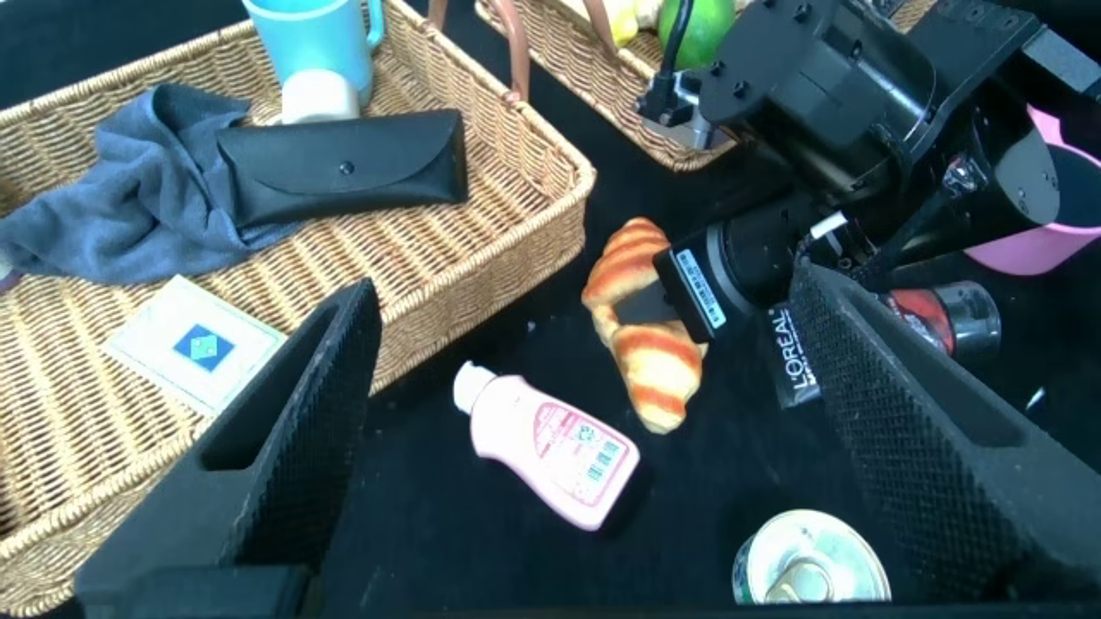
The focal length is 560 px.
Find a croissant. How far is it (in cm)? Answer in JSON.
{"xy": [656, 351], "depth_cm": 32.4}
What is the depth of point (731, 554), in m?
0.299
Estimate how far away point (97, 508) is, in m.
0.252
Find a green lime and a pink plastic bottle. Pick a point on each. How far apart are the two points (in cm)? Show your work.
Green lime: pixel (701, 42), depth ≈ 45.6 cm
Pink plastic bottle: pixel (568, 454), depth ≈ 29.8 cm
Gap in the image plane ≈ 32.0 cm
Depth gap = 45.6 - 29.8 = 15.8 cm
Total distance = sqrt(gap in the image plane^2 + depth gap^2) = sqrt(32.0^2 + 15.8^2) = 35.7 cm
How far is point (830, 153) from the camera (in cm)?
20.1
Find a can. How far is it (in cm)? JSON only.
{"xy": [809, 561], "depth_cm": 26.7}
